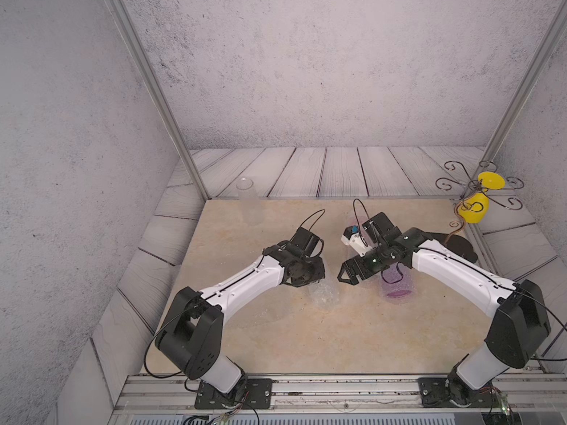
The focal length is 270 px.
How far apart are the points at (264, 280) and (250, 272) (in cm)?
3.2
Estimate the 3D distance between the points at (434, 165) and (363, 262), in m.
0.637
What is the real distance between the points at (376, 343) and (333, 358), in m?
0.140
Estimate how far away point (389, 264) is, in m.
0.690
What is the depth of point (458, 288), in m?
0.520
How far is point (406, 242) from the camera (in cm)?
59.2
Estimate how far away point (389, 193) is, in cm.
126.4
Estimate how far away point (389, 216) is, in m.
1.181
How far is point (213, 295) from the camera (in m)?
0.474
